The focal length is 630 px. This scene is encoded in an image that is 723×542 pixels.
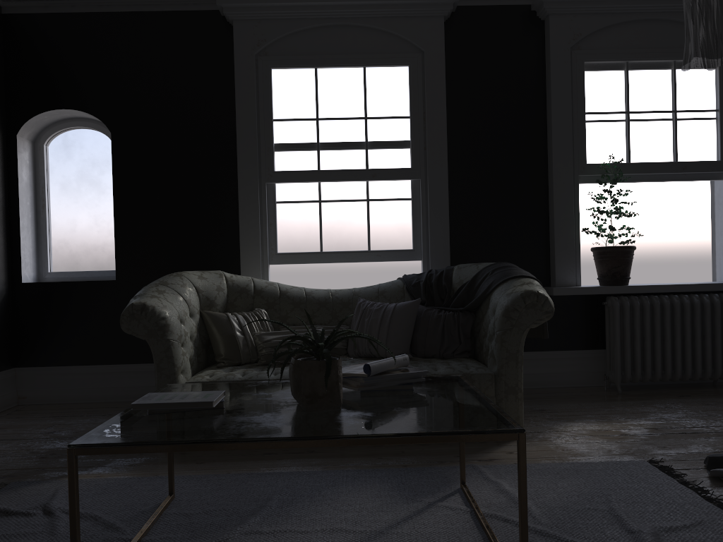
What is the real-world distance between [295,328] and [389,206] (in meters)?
1.51

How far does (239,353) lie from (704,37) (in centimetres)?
331

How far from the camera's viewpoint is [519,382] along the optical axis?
157 inches

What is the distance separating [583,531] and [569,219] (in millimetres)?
3519

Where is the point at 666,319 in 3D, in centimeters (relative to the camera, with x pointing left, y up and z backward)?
(-260, -31, -533)

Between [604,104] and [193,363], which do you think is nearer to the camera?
[193,363]

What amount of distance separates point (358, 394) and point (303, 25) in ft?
12.9

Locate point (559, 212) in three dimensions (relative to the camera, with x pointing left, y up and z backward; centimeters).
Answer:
(-175, 63, -554)

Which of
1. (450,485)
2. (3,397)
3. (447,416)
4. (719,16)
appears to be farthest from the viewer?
(3,397)

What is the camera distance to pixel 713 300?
538cm

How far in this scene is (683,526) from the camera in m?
2.54

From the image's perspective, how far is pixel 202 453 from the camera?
12.6ft

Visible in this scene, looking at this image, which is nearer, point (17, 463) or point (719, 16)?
point (719, 16)

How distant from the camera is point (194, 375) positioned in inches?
167

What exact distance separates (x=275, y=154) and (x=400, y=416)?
3.78 metres

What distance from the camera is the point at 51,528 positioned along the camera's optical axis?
270 cm

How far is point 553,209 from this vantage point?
554 centimetres

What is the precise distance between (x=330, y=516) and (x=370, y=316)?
2063 millimetres

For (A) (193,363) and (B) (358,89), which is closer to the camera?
(A) (193,363)

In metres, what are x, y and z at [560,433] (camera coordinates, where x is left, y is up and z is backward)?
(-1.30, -0.98, -4.07)

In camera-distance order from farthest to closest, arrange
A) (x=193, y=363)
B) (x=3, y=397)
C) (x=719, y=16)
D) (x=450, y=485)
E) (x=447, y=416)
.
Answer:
(x=3, y=397)
(x=193, y=363)
(x=450, y=485)
(x=719, y=16)
(x=447, y=416)

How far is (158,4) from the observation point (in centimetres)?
556

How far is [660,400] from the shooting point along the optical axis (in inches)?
196
